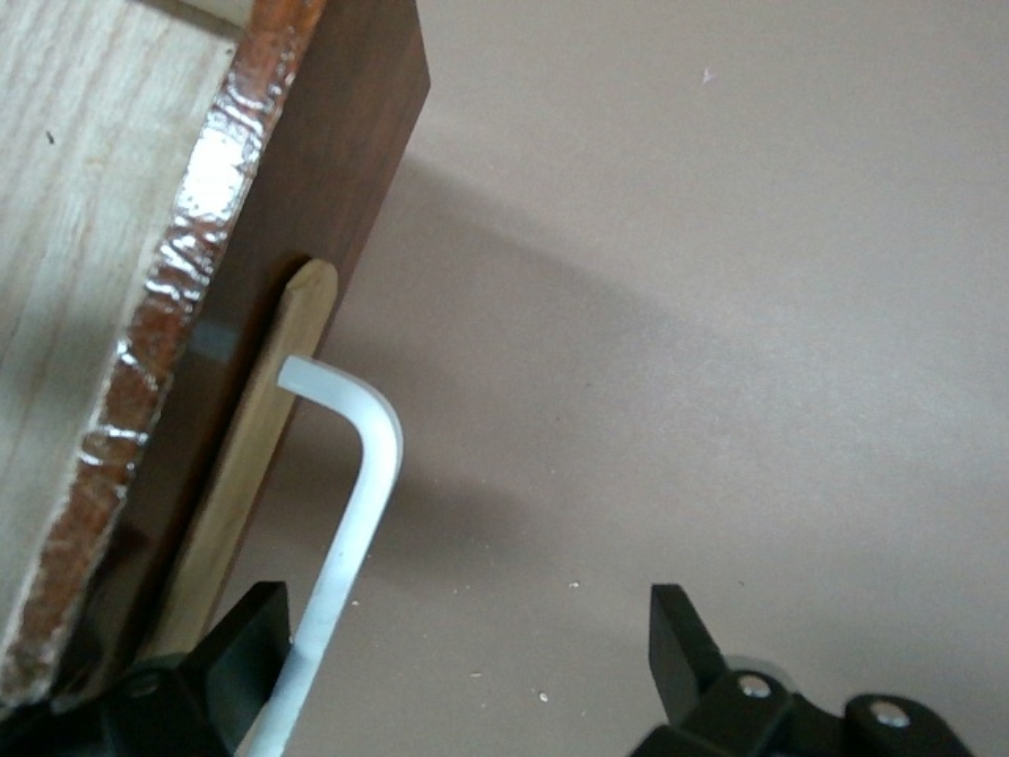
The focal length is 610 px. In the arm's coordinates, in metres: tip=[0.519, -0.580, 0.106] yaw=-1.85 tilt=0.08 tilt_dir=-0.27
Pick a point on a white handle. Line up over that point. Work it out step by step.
White handle: pixel (357, 489)
Where the gripper would land: (487, 522)
Error right in the image ≈ -0.019 m
Error up in the image ≈ 0.041 m
Image right, in the arm's axes = (cos(yaw), sin(yaw)) = (cos(-1.85), sin(-1.85)) = (-0.276, -0.961)
Image up, in the arm's axes = (-sin(yaw), cos(yaw)) = (0.961, -0.276)
Move = error right * image right + error up * image up = -0.019 * (-0.276, -0.961) + 0.041 * (0.961, -0.276) = (0.045, 0.007) m
Target = tip + move = (0.519, -0.580) + (0.045, 0.007) = (0.564, -0.573) m
Distance to move = sqrt(0.045^2 + 0.007^2) = 0.046 m
Already lined up (within 0.02 m)? 0.046 >= 0.02, so no
